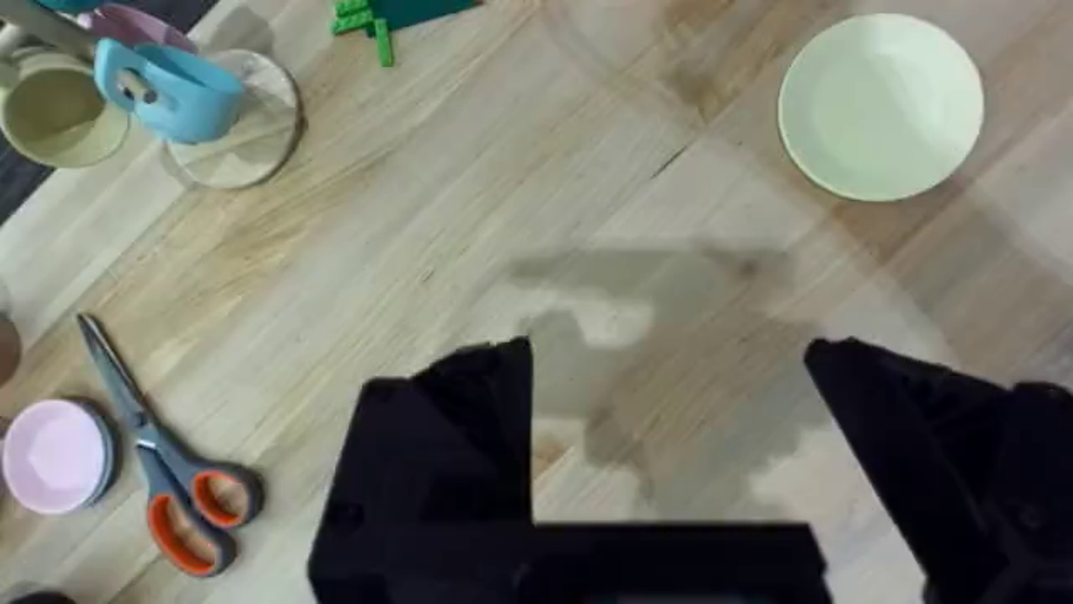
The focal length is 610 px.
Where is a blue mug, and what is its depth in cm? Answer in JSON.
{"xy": [191, 108], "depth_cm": 32.6}
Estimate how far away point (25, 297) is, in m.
0.457
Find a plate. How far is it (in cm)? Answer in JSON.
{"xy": [881, 98], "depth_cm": 37.0}
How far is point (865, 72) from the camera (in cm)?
37.2
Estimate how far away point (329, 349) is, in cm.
41.9
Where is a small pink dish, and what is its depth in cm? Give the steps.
Position in the image: (57, 442)
Edge pixels: (57, 400), (57, 514)
Apparent size = 514 - 400 = 114 px
True size ≈ 7.9 cm
Depth = focal length × true size / apparent size = 610 × 7.9 / 114 = 42.3 cm
